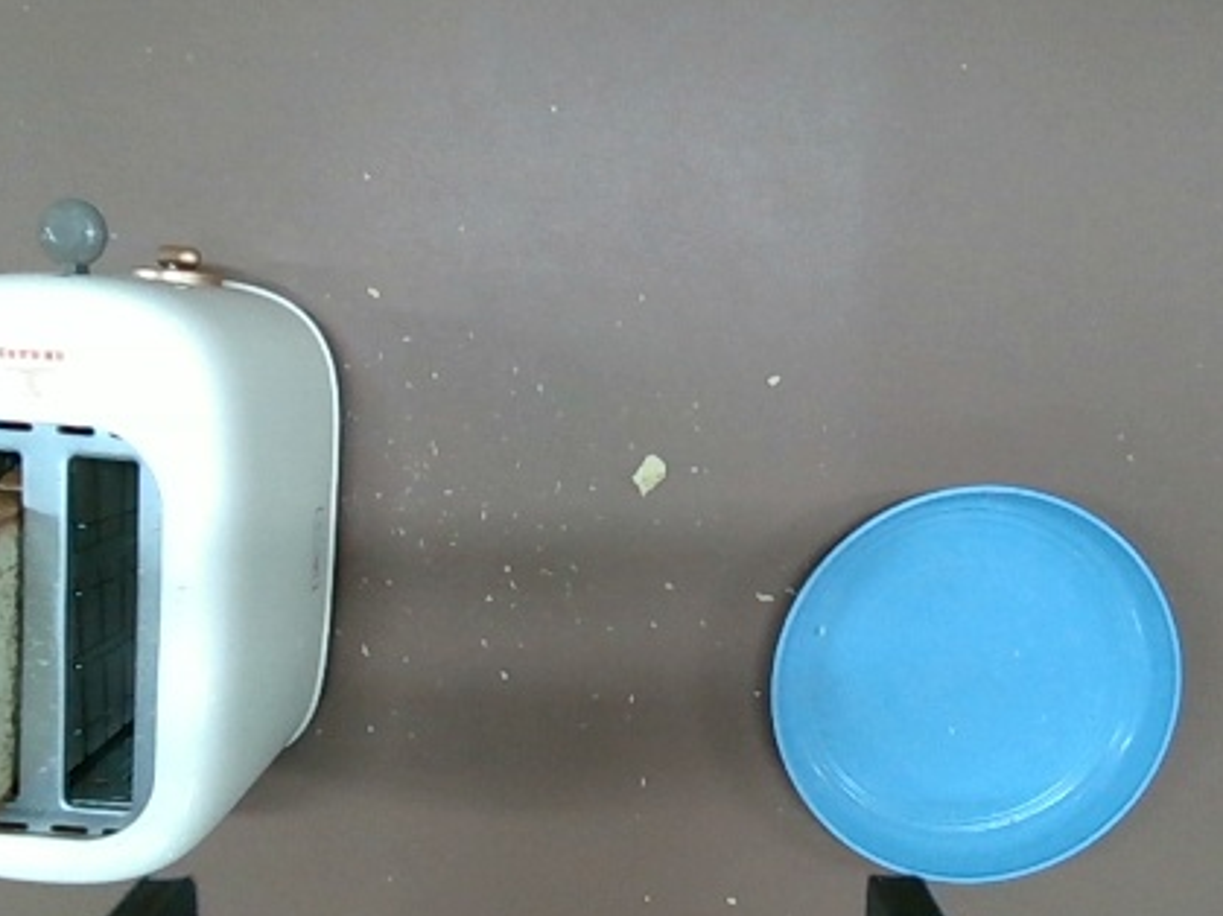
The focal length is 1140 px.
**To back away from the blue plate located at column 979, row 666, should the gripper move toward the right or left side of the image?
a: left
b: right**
a: left

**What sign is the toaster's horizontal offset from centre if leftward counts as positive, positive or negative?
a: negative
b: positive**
b: positive

